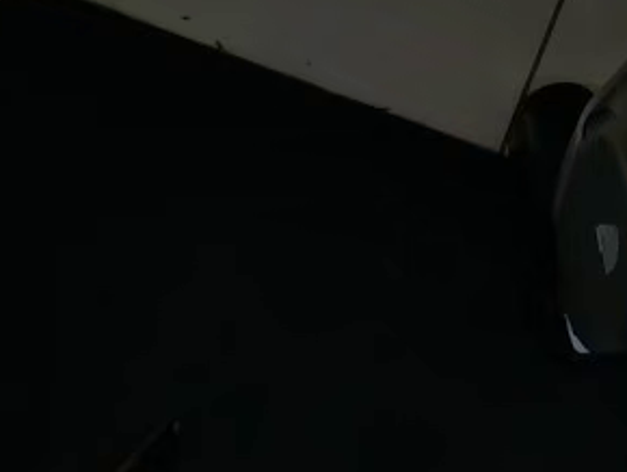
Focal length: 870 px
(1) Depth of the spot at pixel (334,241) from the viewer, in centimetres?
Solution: 58.2 cm
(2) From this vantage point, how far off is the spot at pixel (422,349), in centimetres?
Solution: 57.9 cm
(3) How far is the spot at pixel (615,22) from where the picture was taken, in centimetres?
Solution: 57.1 cm
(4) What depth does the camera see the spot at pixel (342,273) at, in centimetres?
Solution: 58.2 cm
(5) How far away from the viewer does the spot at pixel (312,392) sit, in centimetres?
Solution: 58.6 cm
